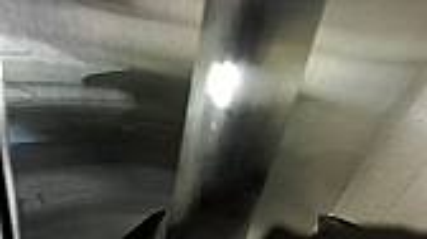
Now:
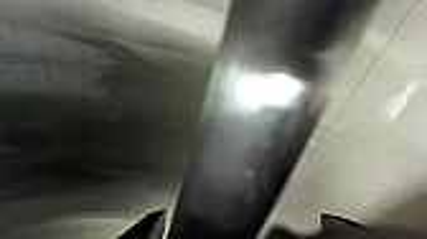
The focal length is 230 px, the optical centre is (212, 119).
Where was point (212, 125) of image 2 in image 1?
moved
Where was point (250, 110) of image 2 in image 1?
moved
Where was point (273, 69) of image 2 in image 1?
moved
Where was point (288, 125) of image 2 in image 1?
moved
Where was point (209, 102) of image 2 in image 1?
moved
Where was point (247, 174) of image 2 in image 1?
moved
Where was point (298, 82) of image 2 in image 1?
moved
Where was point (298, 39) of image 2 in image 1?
on the gripper
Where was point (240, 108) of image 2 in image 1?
moved
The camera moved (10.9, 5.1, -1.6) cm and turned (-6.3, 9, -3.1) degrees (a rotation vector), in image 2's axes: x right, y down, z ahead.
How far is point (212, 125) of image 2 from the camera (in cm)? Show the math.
Match in image 1: it moved, so can't triangulate
Depth by eye ≈ 9.0 cm
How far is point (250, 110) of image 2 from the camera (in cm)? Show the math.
Match in image 1: it moved, so can't triangulate
Depth by eye ≈ 8.3 cm
